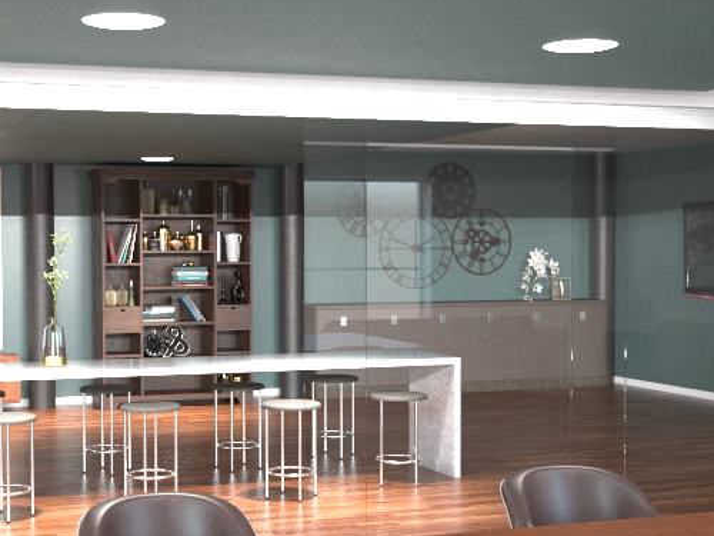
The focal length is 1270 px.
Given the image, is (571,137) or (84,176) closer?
(571,137)

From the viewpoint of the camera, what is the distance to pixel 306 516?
5.24 m

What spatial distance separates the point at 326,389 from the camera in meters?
5.26

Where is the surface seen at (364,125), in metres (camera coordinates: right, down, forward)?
(0.03, -0.59, 5.31)

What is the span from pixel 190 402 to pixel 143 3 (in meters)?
7.58

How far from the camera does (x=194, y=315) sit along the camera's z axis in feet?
34.9

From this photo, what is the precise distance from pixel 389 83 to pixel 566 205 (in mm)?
1025

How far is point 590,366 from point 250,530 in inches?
122

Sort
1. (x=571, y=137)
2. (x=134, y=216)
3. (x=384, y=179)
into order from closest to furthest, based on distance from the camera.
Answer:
(x=384, y=179) → (x=571, y=137) → (x=134, y=216)

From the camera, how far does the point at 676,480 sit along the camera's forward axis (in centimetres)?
594

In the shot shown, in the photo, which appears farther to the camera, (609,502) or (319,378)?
(319,378)

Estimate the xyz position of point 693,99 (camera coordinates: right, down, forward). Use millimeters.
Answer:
(1501, -754, 5821)

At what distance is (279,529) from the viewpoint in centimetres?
601

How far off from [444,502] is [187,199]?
5772 millimetres

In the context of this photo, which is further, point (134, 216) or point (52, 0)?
point (134, 216)

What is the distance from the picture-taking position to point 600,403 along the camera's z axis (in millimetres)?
5769

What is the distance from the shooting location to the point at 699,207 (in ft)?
19.5

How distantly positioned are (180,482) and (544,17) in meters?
4.16

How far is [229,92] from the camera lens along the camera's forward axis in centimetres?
505

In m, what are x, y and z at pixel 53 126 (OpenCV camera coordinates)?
(-1.73, -0.81, 7.13)

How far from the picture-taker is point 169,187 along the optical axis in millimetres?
10874

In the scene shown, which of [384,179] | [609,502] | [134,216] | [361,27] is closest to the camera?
[609,502]

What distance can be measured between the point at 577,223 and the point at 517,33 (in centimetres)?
172
